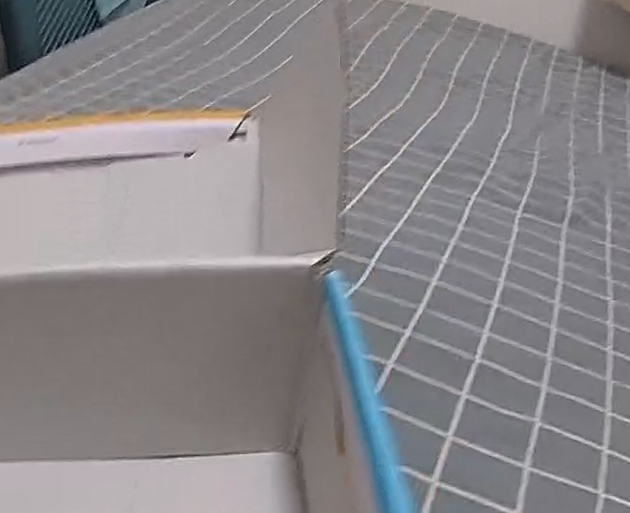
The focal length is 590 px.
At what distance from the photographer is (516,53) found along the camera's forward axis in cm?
98.6

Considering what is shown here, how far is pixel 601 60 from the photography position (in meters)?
1.026

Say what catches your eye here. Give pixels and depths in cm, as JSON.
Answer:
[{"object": "grey checked bedspread", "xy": [601, 324], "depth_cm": 44.2}]

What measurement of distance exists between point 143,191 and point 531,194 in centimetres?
41.6

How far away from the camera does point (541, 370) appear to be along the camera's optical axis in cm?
38.2

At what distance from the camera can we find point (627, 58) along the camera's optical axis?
39.46 inches

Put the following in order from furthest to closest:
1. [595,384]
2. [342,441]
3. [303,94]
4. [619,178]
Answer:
[619,178] → [595,384] → [303,94] → [342,441]

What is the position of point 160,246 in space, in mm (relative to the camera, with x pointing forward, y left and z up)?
(435, 115, 9)

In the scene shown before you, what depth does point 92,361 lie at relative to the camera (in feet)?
0.770

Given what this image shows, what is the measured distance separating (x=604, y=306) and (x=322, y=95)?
335 mm

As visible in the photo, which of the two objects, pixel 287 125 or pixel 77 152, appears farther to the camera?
pixel 77 152

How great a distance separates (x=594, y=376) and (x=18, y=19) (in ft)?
3.219

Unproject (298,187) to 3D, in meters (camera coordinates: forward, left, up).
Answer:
(0.314, 0.008, 0.036)

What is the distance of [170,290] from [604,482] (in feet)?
0.885

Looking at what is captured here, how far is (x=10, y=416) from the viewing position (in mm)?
244

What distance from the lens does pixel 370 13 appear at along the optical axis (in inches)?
41.48

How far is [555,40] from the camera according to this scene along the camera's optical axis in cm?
104.8

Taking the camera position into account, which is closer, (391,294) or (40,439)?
(40,439)
